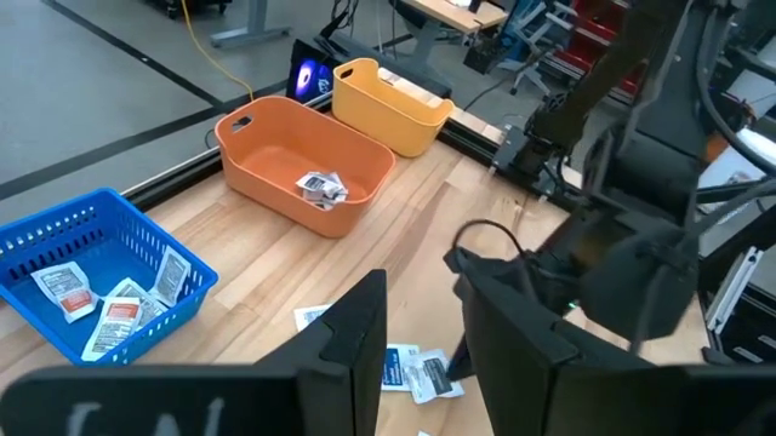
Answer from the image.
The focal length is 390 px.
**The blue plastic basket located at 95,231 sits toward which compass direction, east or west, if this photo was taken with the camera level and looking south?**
east

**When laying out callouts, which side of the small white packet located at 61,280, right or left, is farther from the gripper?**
left

